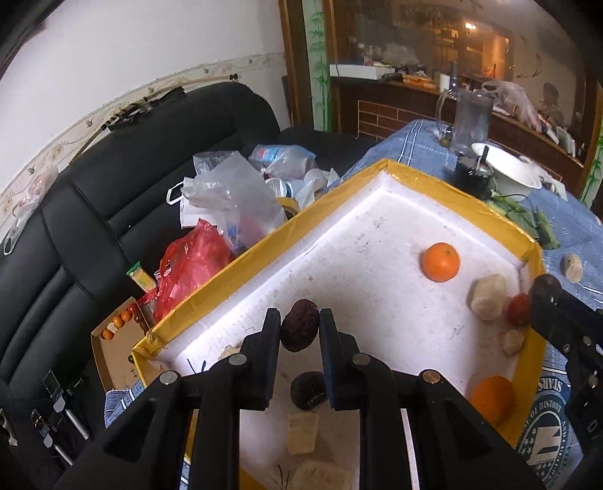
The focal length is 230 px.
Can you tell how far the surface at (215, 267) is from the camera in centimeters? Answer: around 45.7 centimeters
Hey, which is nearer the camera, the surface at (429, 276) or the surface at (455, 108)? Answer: the surface at (429, 276)
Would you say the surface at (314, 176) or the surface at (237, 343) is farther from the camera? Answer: the surface at (314, 176)
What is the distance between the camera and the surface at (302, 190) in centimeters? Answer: around 70.6 centimeters
